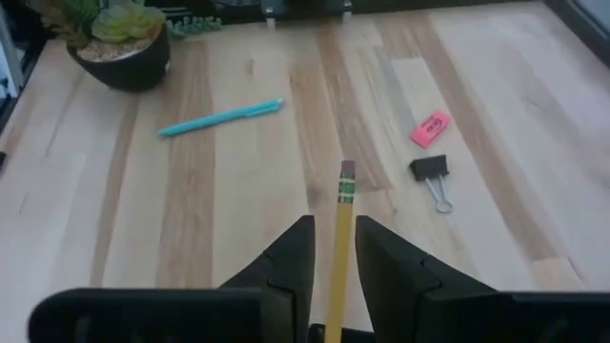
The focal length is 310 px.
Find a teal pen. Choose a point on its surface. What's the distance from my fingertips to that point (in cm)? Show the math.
Where the fingertips would meet: at (336, 226), depth ≈ 10.9 cm
Teal pen: at (268, 106), depth ≈ 34.9 cm
Forward = object depth - fingertip depth = 34.9 - 10.9 = 24.0 cm
Right of the fingertips ≈ -5.4 cm
Down from the fingertips ≈ -9.4 cm
Distance = √(forward² + right² + down²) = √(24.0² + (-5.4)² + (-9.4)²) = 26.3 cm
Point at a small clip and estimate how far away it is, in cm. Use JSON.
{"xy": [429, 168], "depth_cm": 30.0}
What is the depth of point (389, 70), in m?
0.387
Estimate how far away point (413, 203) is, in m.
0.290
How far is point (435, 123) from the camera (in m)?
0.334
